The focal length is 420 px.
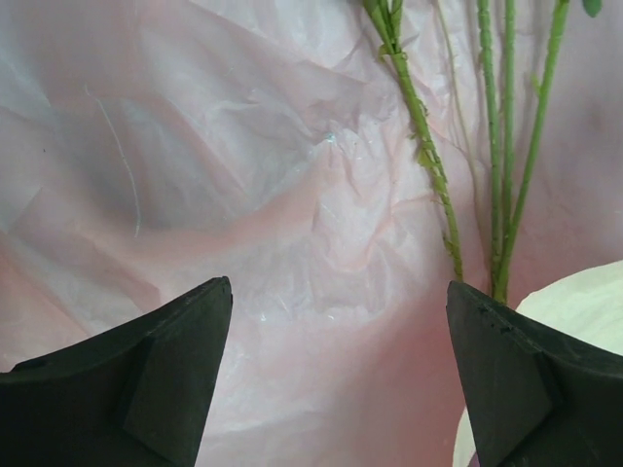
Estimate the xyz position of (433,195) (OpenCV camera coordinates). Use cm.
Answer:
(7.0, -2.2, 23.7)

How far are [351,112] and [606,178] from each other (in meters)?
0.22

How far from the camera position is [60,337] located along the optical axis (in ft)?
0.63

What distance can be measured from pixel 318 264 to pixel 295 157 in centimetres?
5.9

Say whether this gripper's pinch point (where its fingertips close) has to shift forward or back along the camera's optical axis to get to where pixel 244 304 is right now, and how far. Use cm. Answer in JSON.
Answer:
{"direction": "forward", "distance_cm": 7.1}

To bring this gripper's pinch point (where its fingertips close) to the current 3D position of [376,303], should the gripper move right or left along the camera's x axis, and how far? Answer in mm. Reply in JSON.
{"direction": "right", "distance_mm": 29}

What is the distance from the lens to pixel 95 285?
0.634 feet

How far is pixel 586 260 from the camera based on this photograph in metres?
0.31

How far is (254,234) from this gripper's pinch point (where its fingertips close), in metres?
0.08

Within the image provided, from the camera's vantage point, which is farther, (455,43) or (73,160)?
(455,43)

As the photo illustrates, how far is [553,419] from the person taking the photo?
0.230 feet

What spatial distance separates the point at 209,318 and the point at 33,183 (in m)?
0.10

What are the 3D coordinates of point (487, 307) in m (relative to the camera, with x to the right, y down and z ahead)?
(0.046, 0.020, 0.107)

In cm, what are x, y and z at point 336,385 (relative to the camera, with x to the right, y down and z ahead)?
(1.5, 9.3, 25.6)

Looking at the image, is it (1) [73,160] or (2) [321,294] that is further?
(2) [321,294]

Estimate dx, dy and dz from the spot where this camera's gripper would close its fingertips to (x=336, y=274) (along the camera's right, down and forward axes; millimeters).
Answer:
(5, 4, 83)

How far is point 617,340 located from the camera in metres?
0.20

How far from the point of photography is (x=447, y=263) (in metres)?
0.26

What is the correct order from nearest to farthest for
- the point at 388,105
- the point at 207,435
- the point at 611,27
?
the point at 388,105, the point at 207,435, the point at 611,27

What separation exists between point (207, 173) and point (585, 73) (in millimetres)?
247

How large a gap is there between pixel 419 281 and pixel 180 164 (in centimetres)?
14.9

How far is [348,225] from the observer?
8.77 inches

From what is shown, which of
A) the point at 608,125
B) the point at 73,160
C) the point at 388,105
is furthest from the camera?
the point at 608,125

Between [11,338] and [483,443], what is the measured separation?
0.19 meters

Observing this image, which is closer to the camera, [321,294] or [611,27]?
[321,294]

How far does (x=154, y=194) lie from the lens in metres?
0.19

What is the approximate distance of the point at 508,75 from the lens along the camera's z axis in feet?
0.77
